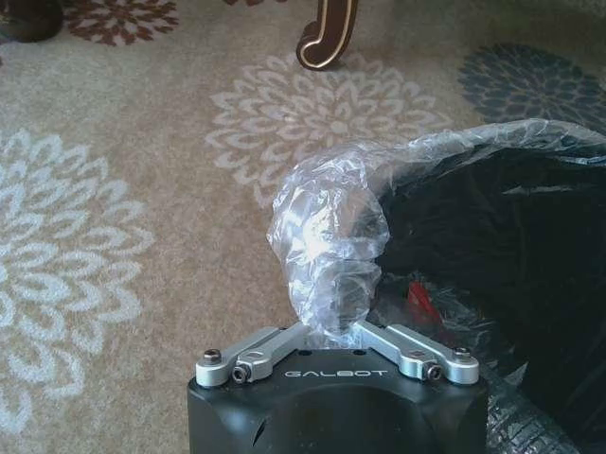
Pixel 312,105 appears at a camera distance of 677 mm.
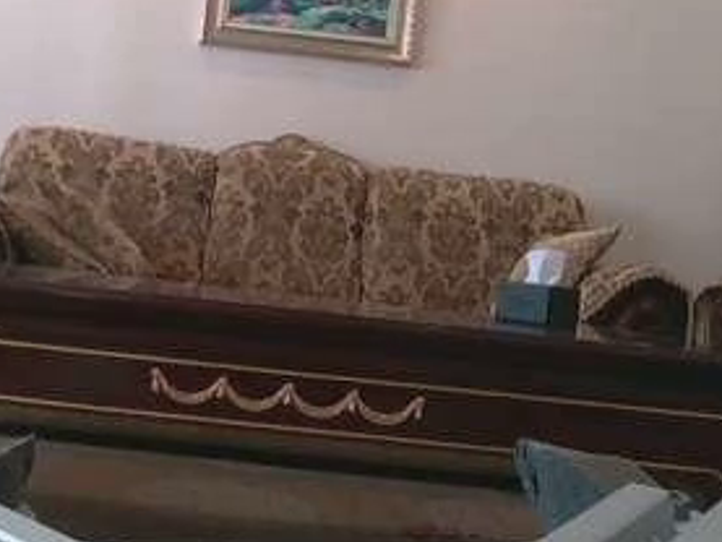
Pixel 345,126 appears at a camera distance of 3780 mm.
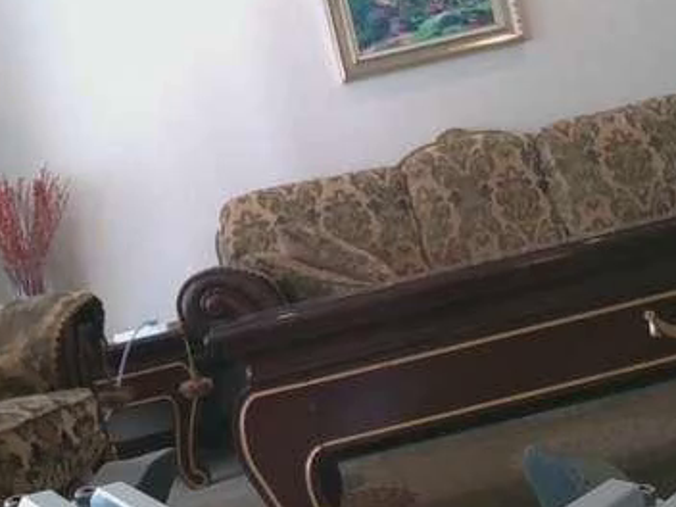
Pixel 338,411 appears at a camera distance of 1055 mm.
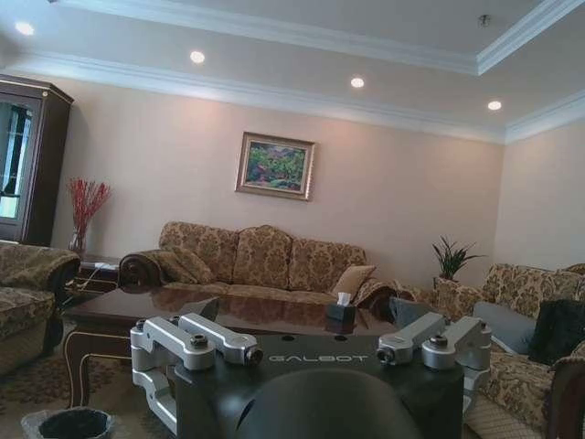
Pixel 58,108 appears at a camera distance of 3381 mm.
